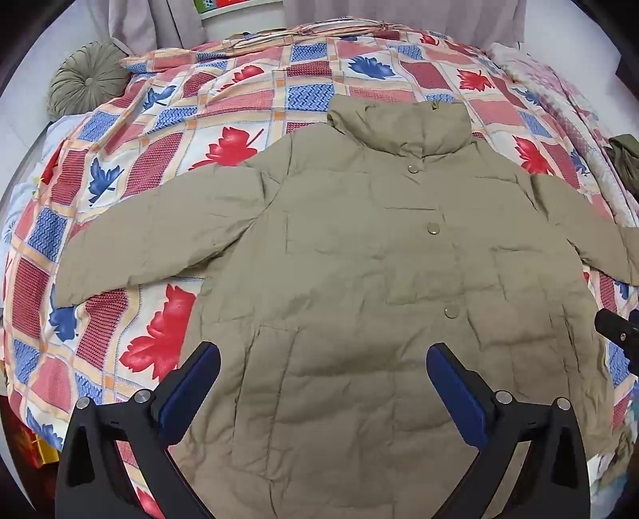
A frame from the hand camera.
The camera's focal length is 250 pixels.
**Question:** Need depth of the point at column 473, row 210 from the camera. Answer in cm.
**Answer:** 28.1

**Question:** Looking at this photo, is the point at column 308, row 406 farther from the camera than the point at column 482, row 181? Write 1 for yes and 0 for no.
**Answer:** 0

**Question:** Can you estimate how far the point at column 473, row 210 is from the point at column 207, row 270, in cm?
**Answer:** 34.5

